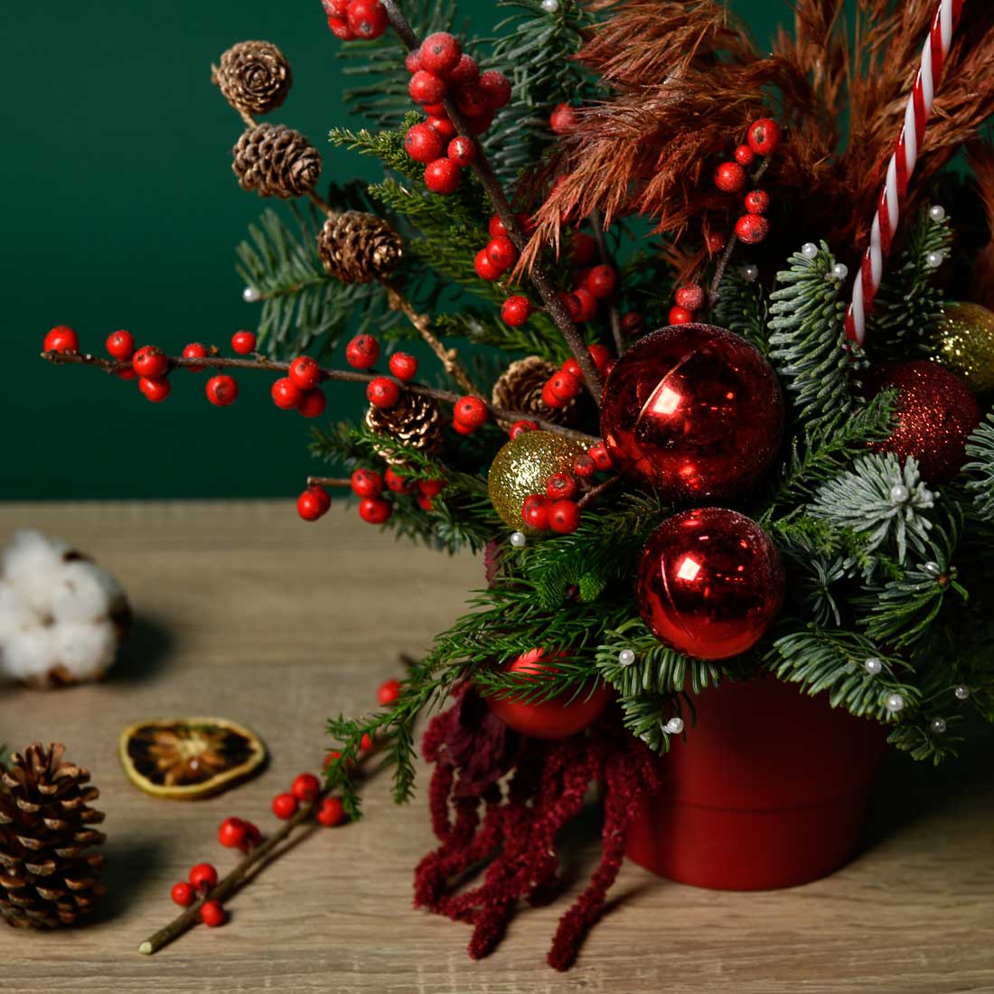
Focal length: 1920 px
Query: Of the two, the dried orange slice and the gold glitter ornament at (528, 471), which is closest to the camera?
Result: gold glitter ornament
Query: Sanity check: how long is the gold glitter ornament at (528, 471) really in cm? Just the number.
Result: 3.2
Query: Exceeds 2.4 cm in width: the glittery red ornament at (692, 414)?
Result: Yes.
